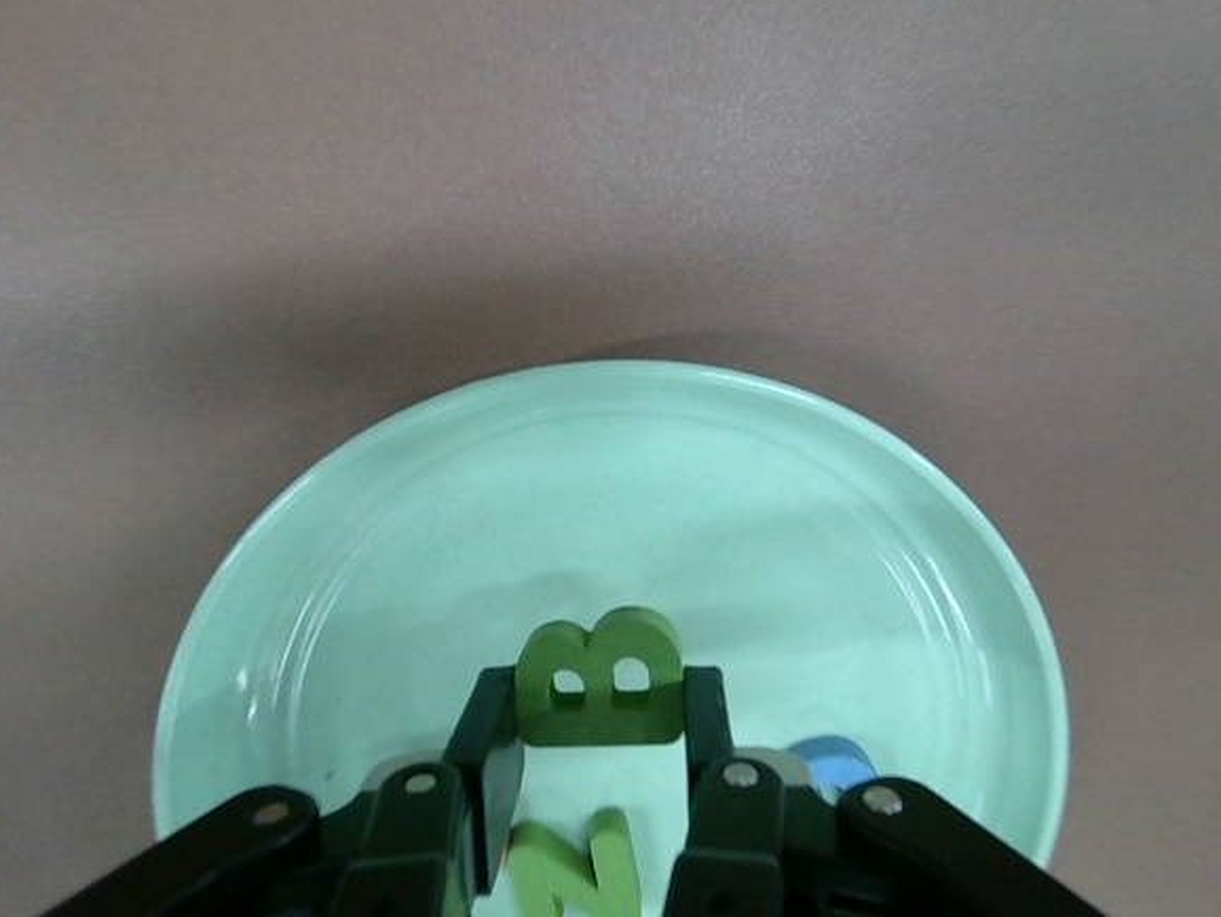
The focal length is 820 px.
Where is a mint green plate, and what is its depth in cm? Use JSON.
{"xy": [820, 567], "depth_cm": 19.1}
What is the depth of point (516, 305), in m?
0.178
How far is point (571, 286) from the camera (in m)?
0.178
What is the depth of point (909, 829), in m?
0.102
